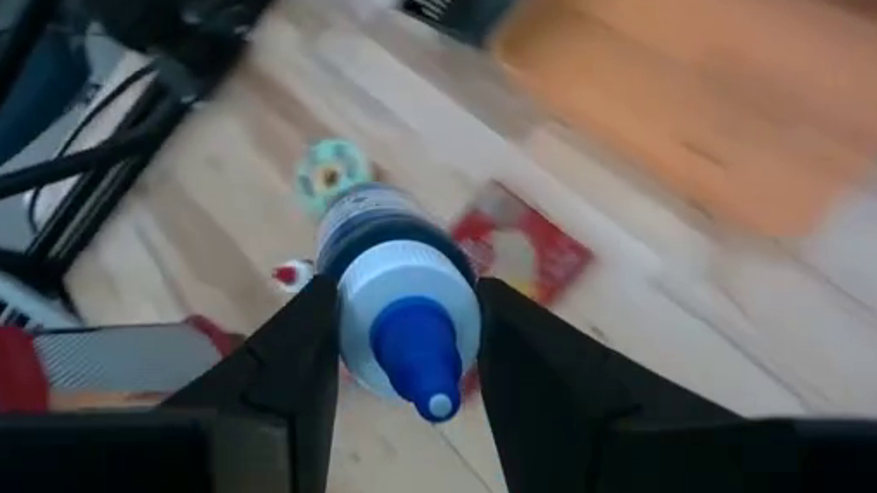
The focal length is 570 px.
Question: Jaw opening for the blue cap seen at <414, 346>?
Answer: It measures about 0.5 inches.

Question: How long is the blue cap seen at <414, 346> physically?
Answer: About 0.8 inches, I think.

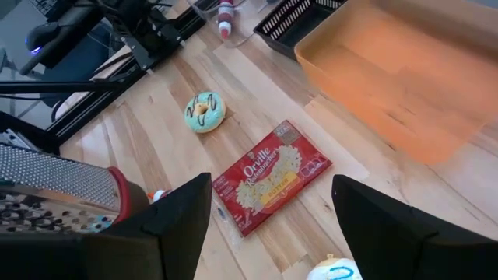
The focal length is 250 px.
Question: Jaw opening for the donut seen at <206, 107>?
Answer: It measures about 3.0 inches.

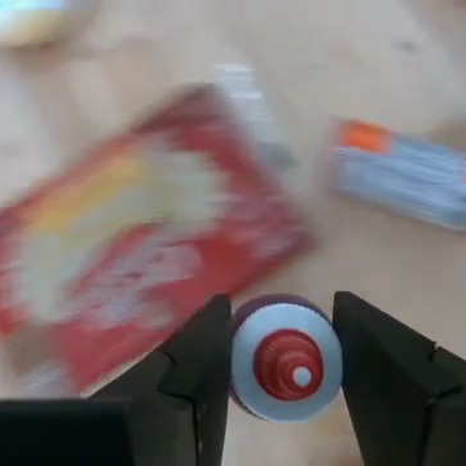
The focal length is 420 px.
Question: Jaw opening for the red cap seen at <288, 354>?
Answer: It measures about 0.6 inches.

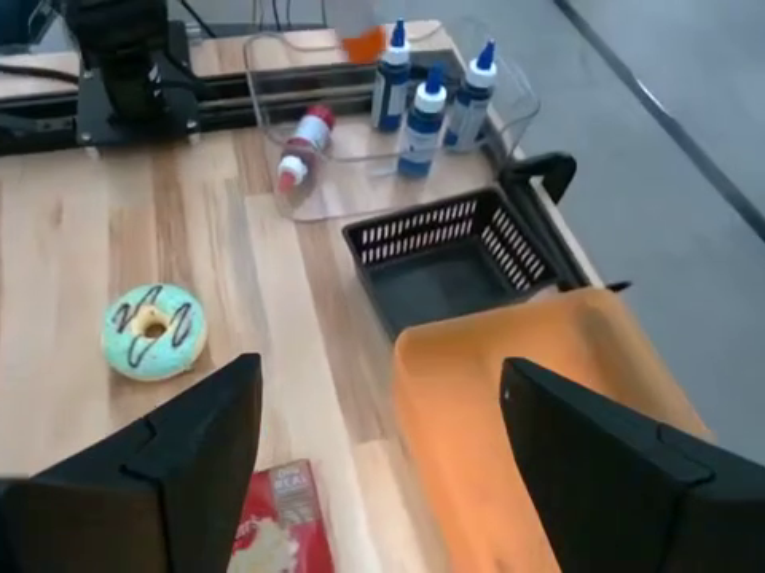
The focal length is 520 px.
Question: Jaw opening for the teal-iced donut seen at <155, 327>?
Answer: It measures about 3.1 inches.

